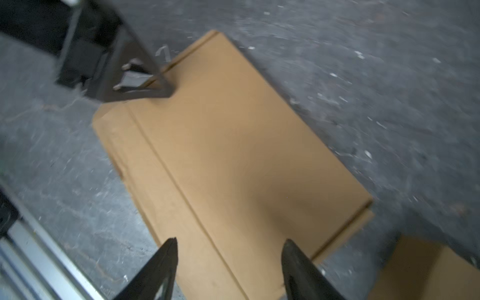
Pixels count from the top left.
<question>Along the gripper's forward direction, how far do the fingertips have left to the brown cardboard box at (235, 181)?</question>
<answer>9.5 cm.</answer>
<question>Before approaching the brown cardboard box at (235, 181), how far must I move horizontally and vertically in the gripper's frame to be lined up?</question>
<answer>0.9 cm to the right, 2.9 cm down.</answer>
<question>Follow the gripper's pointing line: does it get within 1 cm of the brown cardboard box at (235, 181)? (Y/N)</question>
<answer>N.</answer>
